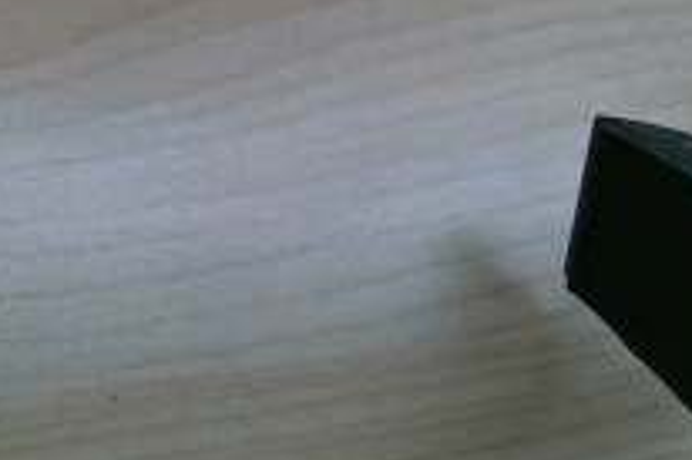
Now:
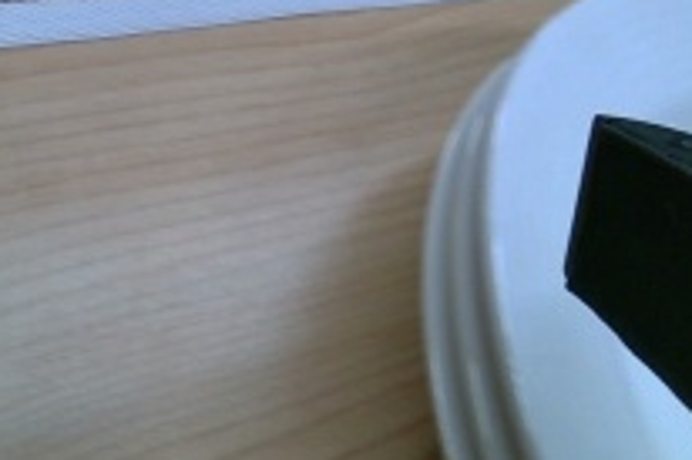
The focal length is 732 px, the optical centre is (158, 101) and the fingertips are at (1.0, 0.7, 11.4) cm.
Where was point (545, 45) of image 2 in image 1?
out of view
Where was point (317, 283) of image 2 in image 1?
out of view
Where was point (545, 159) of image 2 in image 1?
out of view
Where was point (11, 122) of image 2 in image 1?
[642, 6]
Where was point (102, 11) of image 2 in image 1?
out of view
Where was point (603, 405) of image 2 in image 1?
out of view
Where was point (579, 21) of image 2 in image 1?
out of view
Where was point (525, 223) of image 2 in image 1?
out of view
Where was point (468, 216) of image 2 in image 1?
out of view
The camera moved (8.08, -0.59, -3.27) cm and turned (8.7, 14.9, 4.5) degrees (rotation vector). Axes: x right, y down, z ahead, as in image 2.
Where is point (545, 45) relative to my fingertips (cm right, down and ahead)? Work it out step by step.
Match in image 1: out of view, so can't triangulate
Depth by eye ~ 14.8 cm
Right of the camera = (x - centre x) * depth / focal length = (545 - 158) * 14.8 / 732 = 7.8 cm
Down from the camera = (y - centre y) * depth / focal length = (45 - 101) * 14.8 / 732 = -1.1 cm
From the fingertips = (right, down, depth) - fingertips = (7.8, -1.1, 14.8) - (1.0, 0.7, 11.4) = (6.8, -1.8, 3.4) cm
Between the fingers? no
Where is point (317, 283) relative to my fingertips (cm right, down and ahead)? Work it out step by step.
Match in image 1: out of view, so can't triangulate
Depth by eye ~ 16.5 cm
Right of the camera = (x - centre x) * depth / focal length = (317 - 158) * 16.5 / 732 = 3.6 cm
Down from the camera = (y - centre y) * depth / focal length = (283 - 101) * 16.5 / 732 = 4.1 cm
From the fingertips = (right, down, depth) - fingertips = (3.6, 4.1, 16.5) - (1.0, 0.7, 11.4) = (2.6, 3.4, 5.1) cm
Between the fingers? no
